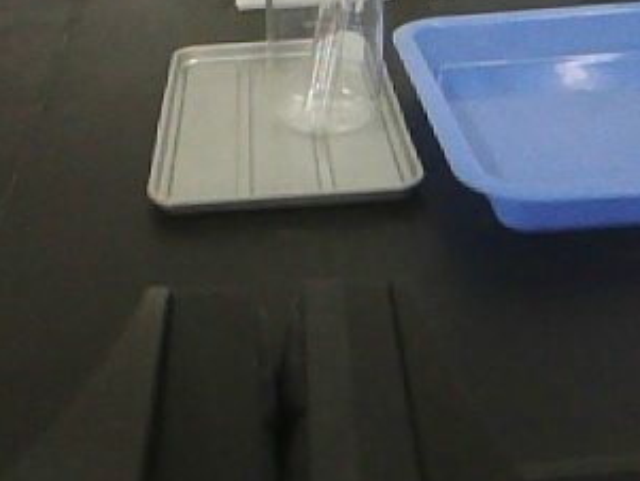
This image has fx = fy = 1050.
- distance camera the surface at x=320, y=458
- 89 mm
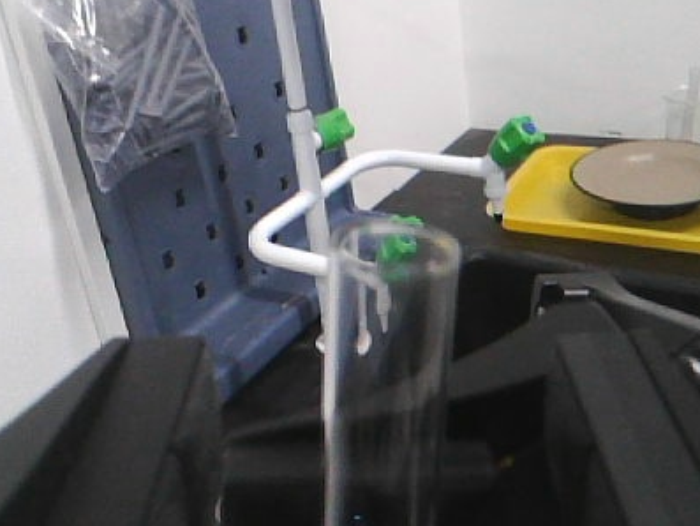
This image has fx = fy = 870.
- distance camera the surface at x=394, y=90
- 1328 mm
